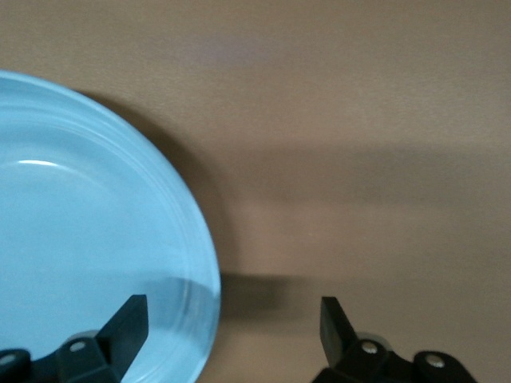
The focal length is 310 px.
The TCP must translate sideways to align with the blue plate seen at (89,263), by 7.7 cm left.
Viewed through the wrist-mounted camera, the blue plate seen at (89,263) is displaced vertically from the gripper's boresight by 2.3 cm up.
